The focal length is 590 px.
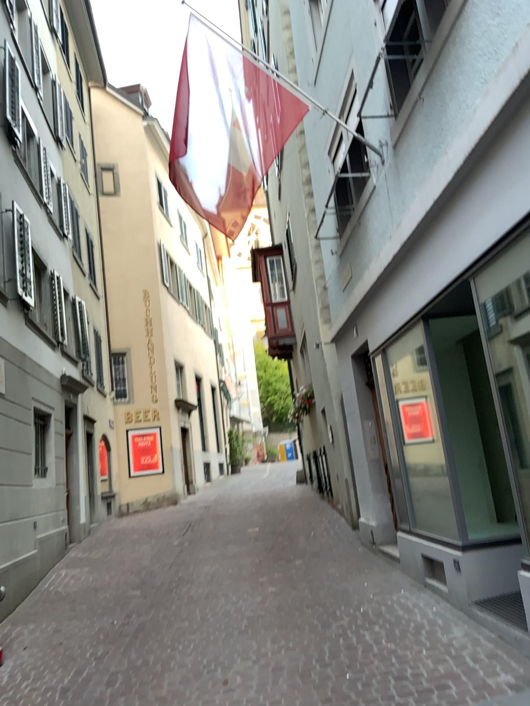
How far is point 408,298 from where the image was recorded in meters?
4.96

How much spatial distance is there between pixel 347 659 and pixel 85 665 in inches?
82.4

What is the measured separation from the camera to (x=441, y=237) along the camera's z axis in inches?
166

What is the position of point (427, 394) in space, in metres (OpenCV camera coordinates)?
(1.35, 0.36, 4.93)

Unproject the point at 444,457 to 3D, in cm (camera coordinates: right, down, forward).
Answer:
(140, 84, 465)

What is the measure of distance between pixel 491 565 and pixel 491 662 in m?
0.98

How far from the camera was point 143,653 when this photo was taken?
184 inches

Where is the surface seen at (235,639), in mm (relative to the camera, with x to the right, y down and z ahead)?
(-247, 2271, 4652)

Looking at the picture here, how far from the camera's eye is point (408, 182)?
15.2 ft

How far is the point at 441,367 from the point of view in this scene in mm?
4711

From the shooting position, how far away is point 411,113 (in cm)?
471

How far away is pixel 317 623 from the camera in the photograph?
15.5ft

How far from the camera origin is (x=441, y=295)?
4234 millimetres

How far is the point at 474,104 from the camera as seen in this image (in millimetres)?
3311

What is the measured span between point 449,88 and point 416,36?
679 millimetres
